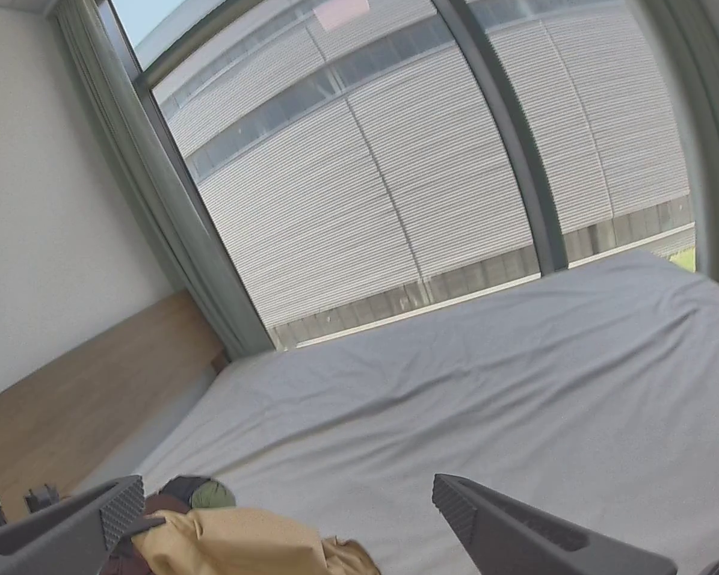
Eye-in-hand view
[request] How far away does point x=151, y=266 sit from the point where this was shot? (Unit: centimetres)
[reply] roughly 136.6 cm
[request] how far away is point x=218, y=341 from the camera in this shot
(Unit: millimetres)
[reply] roughly 1516 mm
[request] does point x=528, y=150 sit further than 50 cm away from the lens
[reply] yes
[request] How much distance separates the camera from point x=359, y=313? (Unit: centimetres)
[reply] roughly 152.4 cm
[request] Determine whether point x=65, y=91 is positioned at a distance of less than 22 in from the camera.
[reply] no
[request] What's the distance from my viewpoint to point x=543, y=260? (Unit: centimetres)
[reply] roughly 127.0 cm
